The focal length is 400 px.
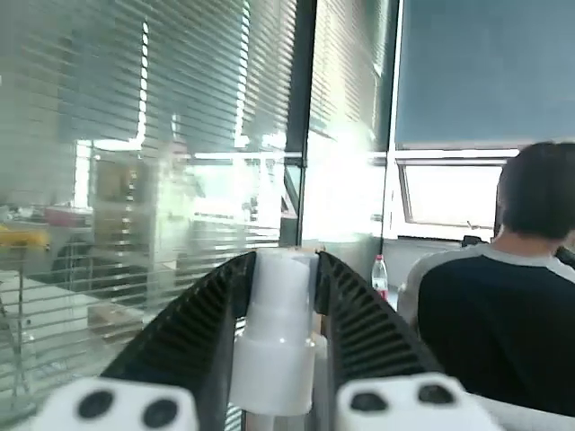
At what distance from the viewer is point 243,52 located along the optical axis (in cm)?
101.5

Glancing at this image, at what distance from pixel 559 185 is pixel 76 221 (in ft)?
3.04

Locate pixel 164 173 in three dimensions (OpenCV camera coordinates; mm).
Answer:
(-262, -85, 819)

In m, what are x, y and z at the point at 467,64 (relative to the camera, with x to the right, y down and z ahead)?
(0.980, -0.859, 2.303)

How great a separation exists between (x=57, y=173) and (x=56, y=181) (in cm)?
1.3

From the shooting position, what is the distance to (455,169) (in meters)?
2.56

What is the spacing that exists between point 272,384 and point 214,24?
37.05 inches

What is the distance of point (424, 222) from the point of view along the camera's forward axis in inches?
104.00

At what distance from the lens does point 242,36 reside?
1.01m

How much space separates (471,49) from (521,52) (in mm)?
256

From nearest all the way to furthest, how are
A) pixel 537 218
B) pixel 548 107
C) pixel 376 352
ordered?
pixel 376 352
pixel 537 218
pixel 548 107

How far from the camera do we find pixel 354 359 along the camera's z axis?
0.292ft

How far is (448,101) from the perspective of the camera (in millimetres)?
2346

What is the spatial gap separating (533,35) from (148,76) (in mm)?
2190

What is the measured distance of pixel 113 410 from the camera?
0.07 m

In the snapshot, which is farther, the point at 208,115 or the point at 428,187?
the point at 428,187

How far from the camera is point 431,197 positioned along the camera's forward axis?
263.2cm

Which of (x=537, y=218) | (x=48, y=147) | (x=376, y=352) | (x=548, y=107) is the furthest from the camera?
(x=548, y=107)

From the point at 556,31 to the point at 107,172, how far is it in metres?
2.37

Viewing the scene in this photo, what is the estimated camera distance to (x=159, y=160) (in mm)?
805

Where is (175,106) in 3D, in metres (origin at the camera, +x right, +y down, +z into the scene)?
(-0.244, -0.226, 0.836)

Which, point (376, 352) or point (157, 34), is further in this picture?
point (157, 34)
